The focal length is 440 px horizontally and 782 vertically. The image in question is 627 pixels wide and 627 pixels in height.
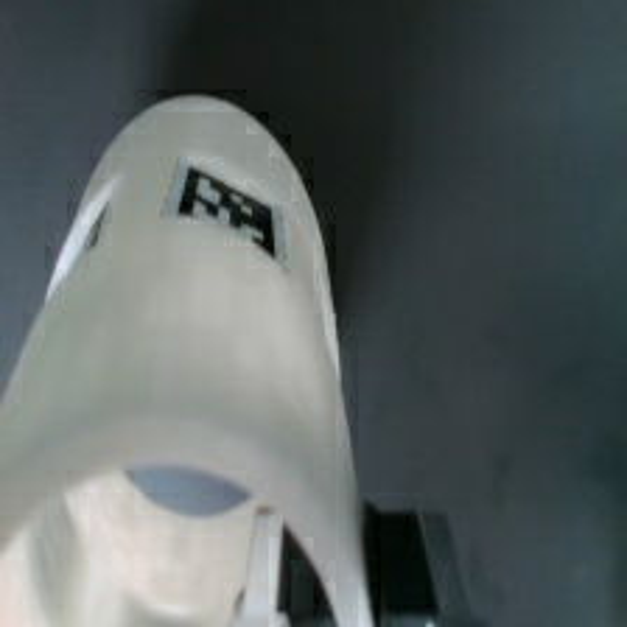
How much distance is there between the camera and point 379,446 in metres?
0.185

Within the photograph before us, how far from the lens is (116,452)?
0.067 m

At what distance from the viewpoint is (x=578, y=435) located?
18.4 centimetres

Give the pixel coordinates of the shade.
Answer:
[197, 337]

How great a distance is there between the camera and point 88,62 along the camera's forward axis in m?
0.160

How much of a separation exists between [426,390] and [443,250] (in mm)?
33

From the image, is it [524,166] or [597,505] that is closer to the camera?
[524,166]

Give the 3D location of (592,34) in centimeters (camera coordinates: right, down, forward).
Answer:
(9.8, -5.5, 15.8)

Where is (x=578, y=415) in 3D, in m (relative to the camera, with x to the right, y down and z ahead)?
(0.107, 0.025, 0.183)

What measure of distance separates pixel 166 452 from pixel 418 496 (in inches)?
5.57

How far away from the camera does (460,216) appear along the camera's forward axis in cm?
16.9

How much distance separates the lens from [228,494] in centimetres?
18.3

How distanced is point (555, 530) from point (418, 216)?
100 millimetres

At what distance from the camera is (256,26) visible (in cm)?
15.8

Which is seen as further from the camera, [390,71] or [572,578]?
[572,578]

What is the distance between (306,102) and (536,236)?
0.303 feet

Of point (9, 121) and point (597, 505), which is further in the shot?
point (597, 505)

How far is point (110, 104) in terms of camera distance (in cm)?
16.2
